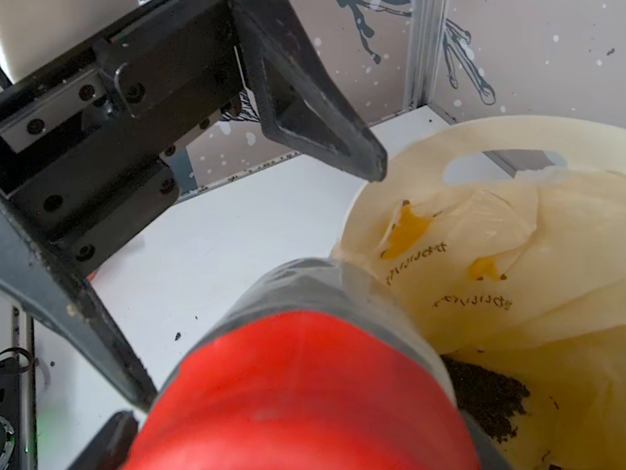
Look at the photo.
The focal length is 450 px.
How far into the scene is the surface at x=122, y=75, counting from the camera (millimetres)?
~140 mm.

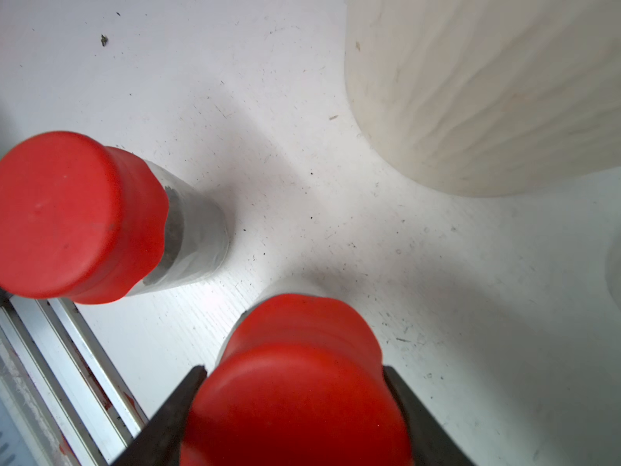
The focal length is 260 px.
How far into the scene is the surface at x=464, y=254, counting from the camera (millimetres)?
~228 mm.

